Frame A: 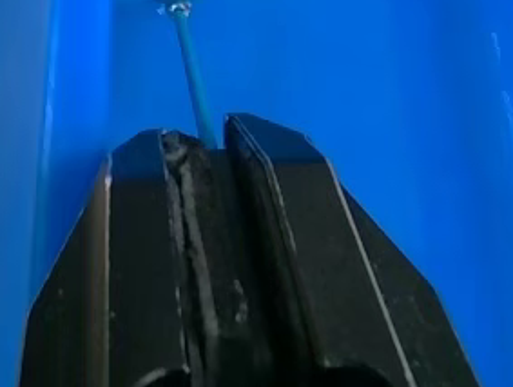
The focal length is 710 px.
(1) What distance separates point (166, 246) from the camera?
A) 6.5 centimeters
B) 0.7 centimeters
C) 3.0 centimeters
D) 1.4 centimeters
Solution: A)
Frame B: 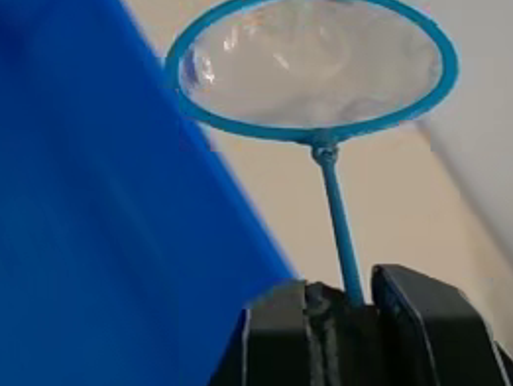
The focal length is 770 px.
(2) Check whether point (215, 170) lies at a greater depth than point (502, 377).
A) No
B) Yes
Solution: B)
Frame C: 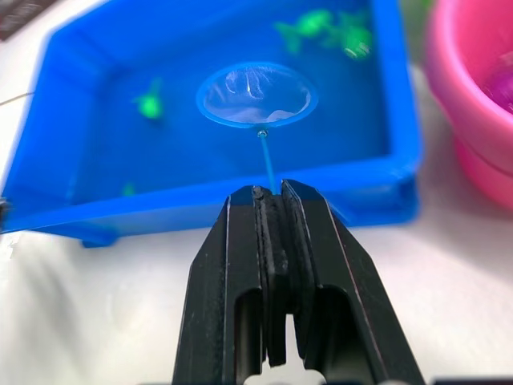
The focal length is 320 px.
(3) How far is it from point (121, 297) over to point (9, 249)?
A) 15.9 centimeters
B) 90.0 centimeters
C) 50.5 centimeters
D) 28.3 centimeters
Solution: A)
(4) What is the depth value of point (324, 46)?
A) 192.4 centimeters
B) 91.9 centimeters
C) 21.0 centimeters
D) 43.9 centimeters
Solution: C)
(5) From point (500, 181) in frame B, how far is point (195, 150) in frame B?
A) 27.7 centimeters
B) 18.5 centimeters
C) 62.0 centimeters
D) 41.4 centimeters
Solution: D)
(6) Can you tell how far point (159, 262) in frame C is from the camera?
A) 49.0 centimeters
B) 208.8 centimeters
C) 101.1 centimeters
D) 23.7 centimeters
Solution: D)
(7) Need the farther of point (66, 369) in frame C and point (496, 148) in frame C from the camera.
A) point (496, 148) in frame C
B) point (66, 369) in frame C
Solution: B)
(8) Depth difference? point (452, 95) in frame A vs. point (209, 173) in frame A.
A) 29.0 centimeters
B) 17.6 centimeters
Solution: B)
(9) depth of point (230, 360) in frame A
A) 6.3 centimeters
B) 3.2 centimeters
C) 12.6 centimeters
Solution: A)
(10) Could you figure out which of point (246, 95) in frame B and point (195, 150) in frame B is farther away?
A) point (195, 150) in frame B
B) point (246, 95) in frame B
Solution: A)
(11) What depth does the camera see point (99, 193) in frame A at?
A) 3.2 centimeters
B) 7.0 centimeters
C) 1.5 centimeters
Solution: B)
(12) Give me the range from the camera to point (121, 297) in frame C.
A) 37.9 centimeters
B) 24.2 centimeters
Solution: B)
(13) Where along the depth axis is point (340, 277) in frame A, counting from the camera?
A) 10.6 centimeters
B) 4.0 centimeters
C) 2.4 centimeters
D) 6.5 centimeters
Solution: D)
